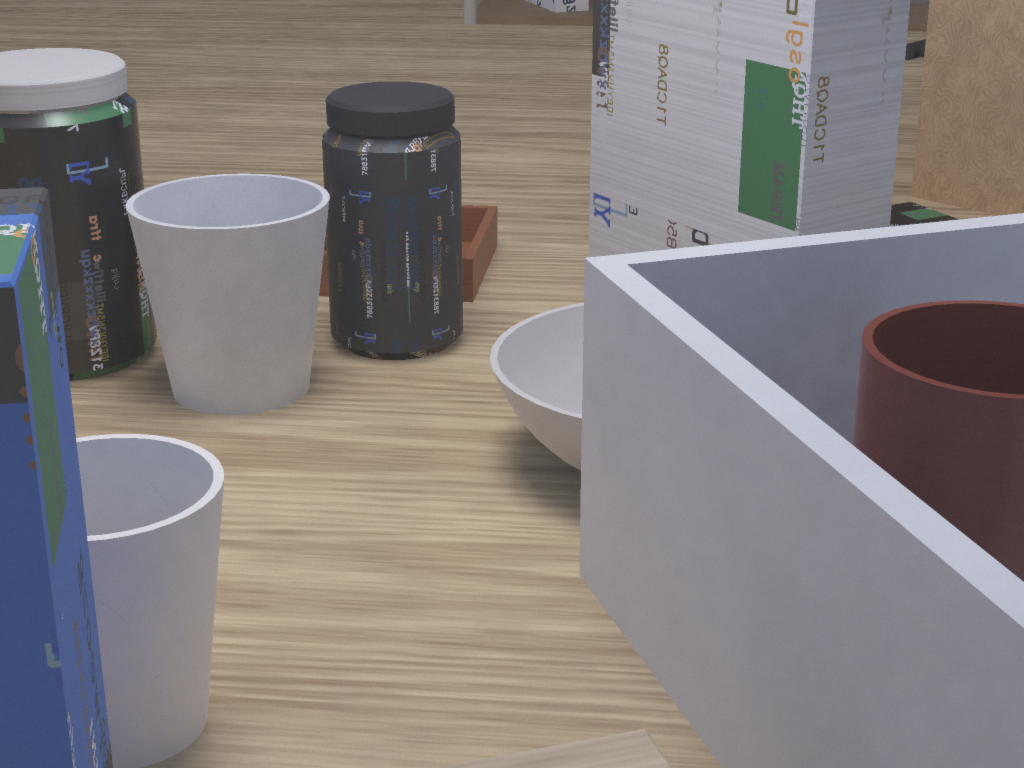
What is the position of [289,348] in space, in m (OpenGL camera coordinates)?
(-0.098, 0.016, -0.718)

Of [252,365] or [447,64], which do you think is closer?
[252,365]

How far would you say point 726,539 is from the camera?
45.7cm

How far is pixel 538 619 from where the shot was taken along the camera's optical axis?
0.558 metres

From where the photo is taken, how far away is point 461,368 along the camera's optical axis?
77.3 cm

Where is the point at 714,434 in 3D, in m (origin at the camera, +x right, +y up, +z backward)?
(0.057, -0.014, -0.456)

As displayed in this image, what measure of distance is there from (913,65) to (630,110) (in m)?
0.709

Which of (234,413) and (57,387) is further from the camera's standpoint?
(234,413)

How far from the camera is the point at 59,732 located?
331 millimetres

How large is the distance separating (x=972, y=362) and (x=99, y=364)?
413 mm

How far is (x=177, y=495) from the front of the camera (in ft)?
1.639

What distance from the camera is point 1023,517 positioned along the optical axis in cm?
45.5

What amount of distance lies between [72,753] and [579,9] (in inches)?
55.36

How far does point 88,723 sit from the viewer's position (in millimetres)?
366

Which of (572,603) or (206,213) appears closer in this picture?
(572,603)

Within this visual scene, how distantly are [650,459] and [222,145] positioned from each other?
2.433ft

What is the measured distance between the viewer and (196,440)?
696mm

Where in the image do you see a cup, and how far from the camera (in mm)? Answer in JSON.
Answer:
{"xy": [233, 285], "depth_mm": 689}
